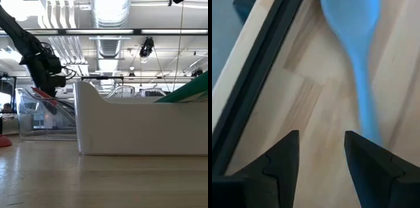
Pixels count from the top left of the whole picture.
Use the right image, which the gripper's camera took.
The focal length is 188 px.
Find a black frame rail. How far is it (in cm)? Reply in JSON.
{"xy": [249, 86], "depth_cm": 16.2}
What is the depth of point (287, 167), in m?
0.071
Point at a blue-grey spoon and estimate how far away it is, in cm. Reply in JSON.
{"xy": [356, 69], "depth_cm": 17.0}
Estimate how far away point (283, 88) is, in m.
0.178
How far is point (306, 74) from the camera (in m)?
0.181
